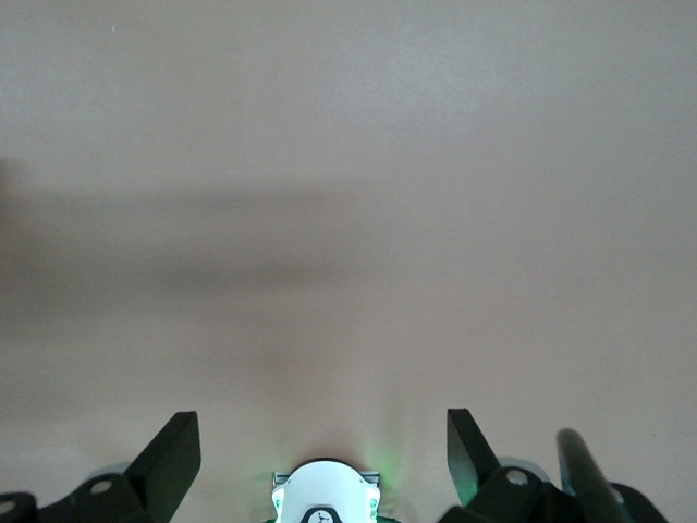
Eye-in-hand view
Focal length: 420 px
| the spot at pixel (261, 132) z distance from camera | 22.3 inches |
| Distance (the spot at pixel (60, 130), the spot at pixel (243, 348)) | 15.7 inches |
| camera range to the spot at pixel (60, 130) | 22.3 inches |
